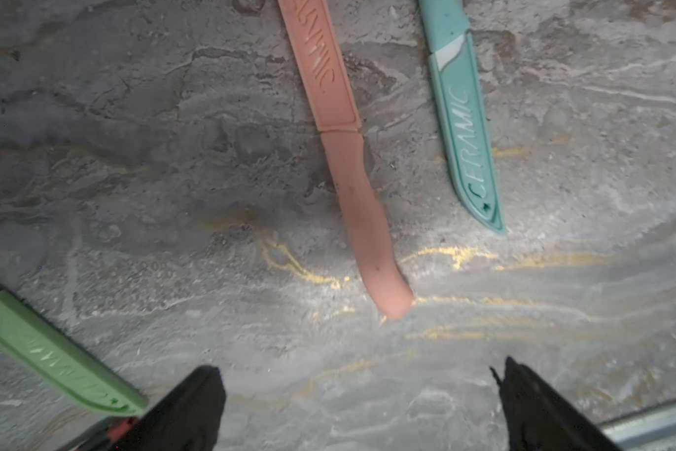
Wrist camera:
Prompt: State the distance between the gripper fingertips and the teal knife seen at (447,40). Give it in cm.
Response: 12.7 cm

